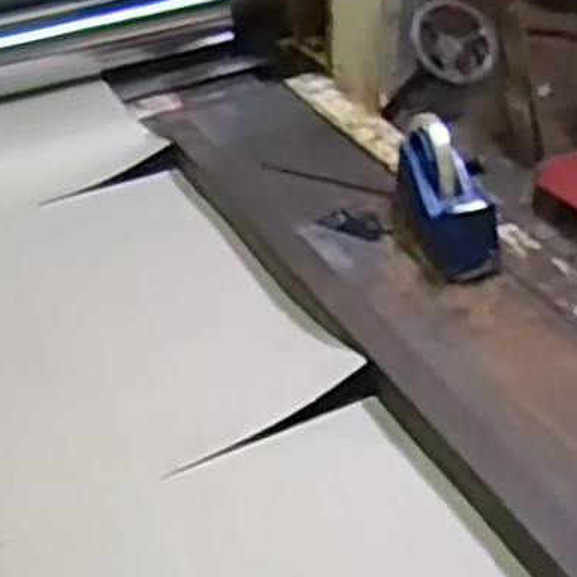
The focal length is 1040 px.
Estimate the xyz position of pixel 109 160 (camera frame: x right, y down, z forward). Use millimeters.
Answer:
(-215, -154, 1242)

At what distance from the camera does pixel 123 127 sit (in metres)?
1.313

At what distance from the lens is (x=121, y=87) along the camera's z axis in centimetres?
144.4

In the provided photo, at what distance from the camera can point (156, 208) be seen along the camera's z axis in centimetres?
114.2

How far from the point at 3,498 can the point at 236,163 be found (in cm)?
49.4

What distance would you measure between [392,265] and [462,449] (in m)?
0.298

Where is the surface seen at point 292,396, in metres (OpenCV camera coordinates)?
(0.003, 0.090, 0.879)

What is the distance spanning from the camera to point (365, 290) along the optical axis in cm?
99.7

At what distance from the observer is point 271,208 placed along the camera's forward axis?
111.5 centimetres

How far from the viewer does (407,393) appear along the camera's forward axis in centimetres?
85.4

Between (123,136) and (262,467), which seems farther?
(123,136)

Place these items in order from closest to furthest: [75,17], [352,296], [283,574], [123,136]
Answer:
[283,574] → [352,296] → [123,136] → [75,17]

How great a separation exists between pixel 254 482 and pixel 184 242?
1.064ft

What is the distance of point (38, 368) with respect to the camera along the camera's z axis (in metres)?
0.952

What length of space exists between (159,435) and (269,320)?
0.152 metres

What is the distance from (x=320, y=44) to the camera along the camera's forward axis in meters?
1.438

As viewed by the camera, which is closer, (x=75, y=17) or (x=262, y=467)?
(x=262, y=467)

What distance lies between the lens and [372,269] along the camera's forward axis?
1.035m

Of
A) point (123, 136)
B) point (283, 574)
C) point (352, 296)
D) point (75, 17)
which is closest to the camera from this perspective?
point (283, 574)

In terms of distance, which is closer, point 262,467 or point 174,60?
point 262,467

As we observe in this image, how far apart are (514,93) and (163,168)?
1.703 meters

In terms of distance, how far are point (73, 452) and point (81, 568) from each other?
106 millimetres

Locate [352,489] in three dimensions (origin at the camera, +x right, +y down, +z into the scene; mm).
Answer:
(49, 153, 811)
